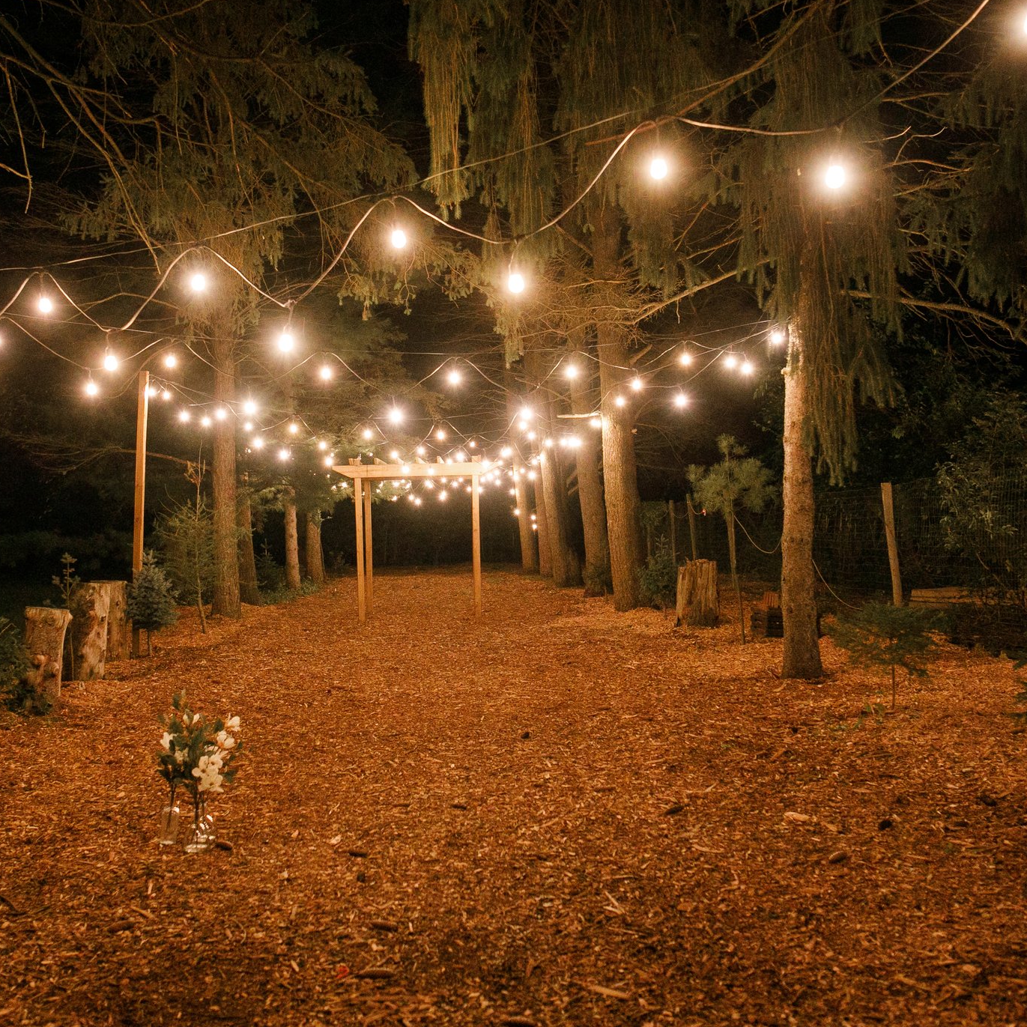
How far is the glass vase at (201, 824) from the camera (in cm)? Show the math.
Endpoints: (203, 801), (192, 852)
Actual size ≈ 24.7 cm
Apparent size = sqrt((203 - 192)^2 + (852 - 801)^2) = 52 px
Focal length ≈ 920 px
Depth = focal length * actual size / apparent size = 920 * 24.7 / 52 = 437.0 cm
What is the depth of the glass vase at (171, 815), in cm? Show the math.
Endpoints: (174, 790), (168, 846)
Actual size ≈ 26.8 cm
Apparent size = sqrt((174 - 168)^2 + (846 - 790)^2) = 56 px
Depth = focal length * actual size / apparent size = 920 * 26.8 / 56 = 440.3 cm
